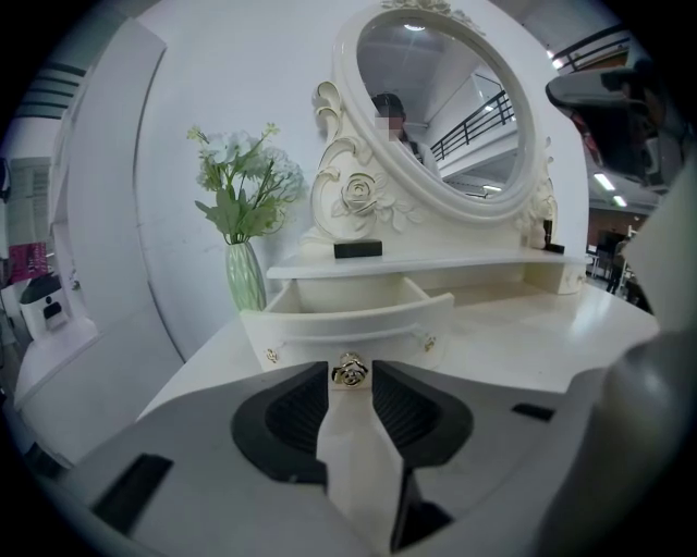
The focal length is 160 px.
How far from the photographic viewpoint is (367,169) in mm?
257

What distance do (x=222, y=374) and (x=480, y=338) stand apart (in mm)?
306

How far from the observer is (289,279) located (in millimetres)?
186

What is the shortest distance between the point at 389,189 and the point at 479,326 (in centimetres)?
26.0

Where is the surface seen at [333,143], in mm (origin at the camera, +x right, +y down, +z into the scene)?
(-29, -235, 236)

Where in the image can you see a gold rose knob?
[351, 371]

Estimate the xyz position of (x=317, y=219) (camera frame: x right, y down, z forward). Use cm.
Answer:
(-5.9, -10.5, 27.8)

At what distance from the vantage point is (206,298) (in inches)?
14.61

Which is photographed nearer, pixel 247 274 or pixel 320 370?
pixel 320 370

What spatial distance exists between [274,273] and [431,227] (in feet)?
0.89

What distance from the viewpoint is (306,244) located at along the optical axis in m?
0.29

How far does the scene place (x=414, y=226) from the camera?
10.99 inches

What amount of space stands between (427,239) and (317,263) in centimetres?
21.0

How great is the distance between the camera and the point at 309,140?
0.25 metres

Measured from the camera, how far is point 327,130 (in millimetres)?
239

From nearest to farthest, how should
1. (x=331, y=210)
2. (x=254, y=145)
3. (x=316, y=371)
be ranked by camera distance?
(x=316, y=371)
(x=254, y=145)
(x=331, y=210)

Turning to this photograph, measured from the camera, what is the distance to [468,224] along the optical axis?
0.892 feet

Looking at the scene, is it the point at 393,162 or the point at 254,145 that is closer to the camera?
the point at 254,145
